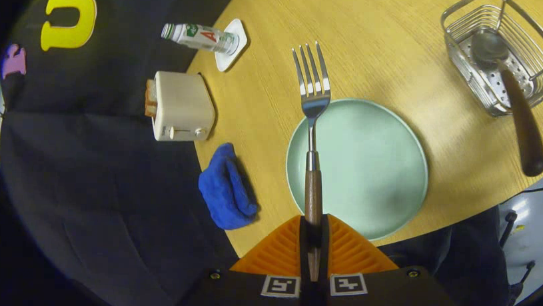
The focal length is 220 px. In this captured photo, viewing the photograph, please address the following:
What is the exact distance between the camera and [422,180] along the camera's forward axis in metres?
0.186

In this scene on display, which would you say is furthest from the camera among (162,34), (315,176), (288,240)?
(162,34)

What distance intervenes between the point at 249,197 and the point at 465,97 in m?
0.406

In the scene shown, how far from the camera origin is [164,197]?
0.778 meters

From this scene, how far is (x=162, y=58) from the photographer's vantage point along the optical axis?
0.677 meters

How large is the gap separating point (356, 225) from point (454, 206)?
0.132 metres

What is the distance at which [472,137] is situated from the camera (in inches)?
6.20

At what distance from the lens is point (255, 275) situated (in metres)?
0.076

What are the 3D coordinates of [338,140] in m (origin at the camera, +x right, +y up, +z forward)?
(0.088, 0.019, 0.278)

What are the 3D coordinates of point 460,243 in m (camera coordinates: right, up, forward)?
(0.449, -0.288, 0.348)

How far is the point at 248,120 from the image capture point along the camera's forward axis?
1.456ft

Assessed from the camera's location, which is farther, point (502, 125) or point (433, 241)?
point (433, 241)

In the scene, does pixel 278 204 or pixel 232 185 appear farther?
pixel 232 185

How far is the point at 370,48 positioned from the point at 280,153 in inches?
9.47

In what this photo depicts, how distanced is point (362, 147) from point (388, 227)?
11.8 centimetres

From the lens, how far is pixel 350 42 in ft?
0.865

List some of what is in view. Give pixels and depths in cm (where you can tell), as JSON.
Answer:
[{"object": "white coaster", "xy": [238, 29], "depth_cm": 46.6}, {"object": "steel four-tined fork", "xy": [311, 103], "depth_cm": 15.1}, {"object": "round yellow wood-grain bench", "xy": [390, 31], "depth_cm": 21.6}, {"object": "silver rectangular wire cutlery holder", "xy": [526, 81]}, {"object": "crumpled blue cloth", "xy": [225, 187], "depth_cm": 42.4}, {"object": "cream two-slot toaster", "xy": [182, 105], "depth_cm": 49.1}]

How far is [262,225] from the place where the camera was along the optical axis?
16.92 inches
